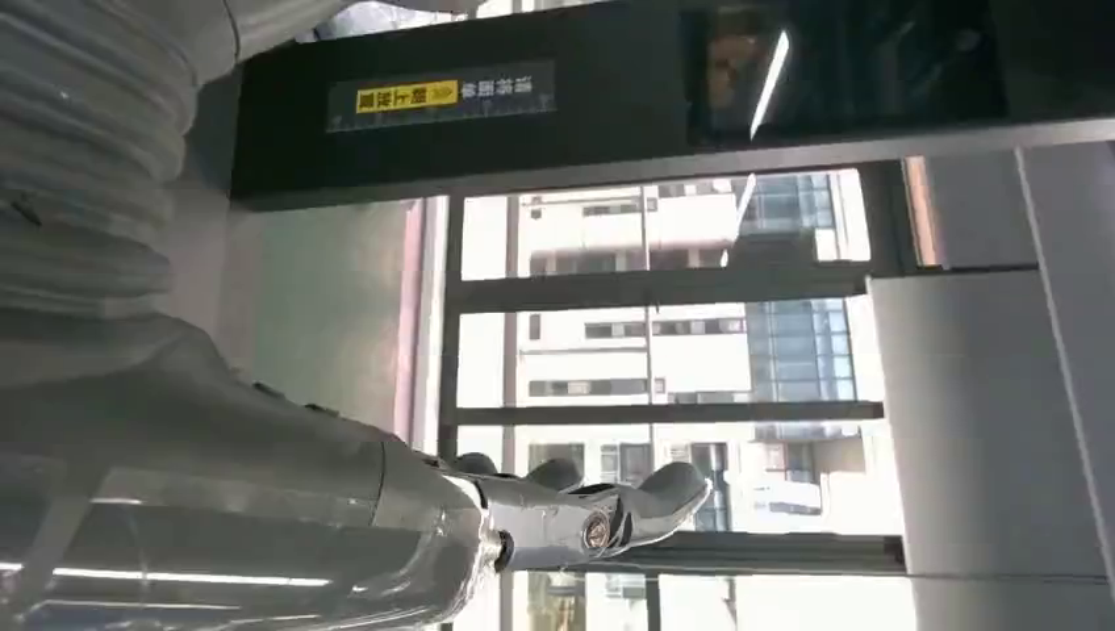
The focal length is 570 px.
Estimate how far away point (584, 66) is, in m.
0.461
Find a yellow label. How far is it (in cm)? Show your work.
Pixel: (420, 95)
Endpoints: (357, 101), (458, 92)
Size in pixels = sqrt((458 - 357)**2 + (101 - 92)**2) = 101 px
Physical size ~ 9.1 cm
Depth = focal length * physical size / size in pixels = 570 * 9.1 / 101 = 51.4 cm
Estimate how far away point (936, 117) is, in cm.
40.8
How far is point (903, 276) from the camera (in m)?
2.562
